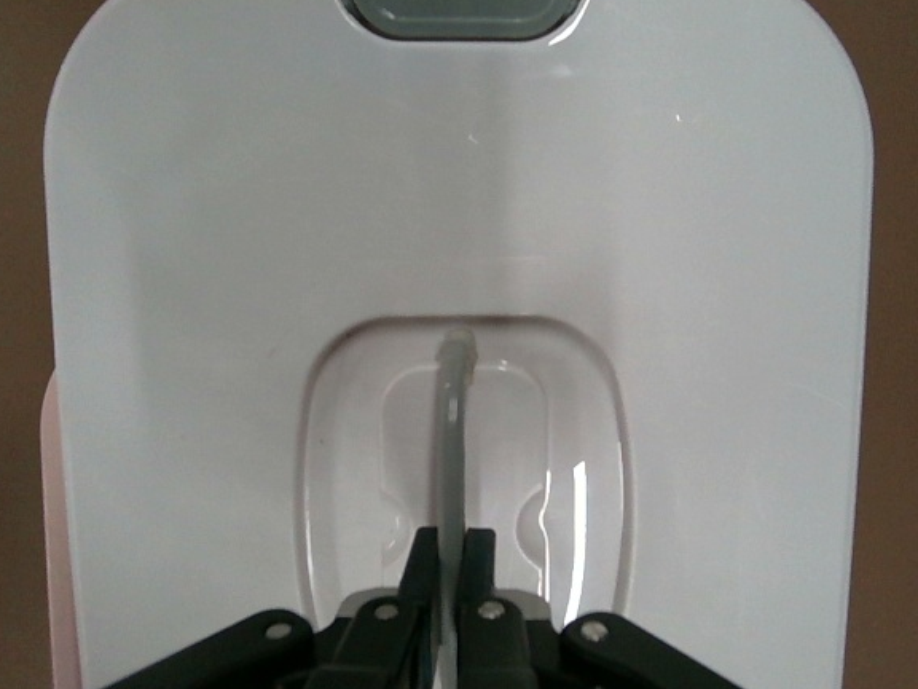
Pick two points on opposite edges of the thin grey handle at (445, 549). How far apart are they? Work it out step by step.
True size: about 8.3 cm
Opposite edges: (439, 667), (457, 331)
Size in the image = sqrt((457 - 439)^2 + (667 - 331)^2) = 336 px
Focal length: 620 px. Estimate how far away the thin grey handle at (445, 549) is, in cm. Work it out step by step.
Depth = focal length * true size / size in the image = 620 * 8.3 / 336 = 15.3 cm
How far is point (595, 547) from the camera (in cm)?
17.5
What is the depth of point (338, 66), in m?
0.160
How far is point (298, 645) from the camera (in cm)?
10.9
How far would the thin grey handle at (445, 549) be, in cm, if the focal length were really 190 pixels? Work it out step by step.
Depth = focal length * true size / size in the image = 190 * 8.3 / 336 = 4.7 cm
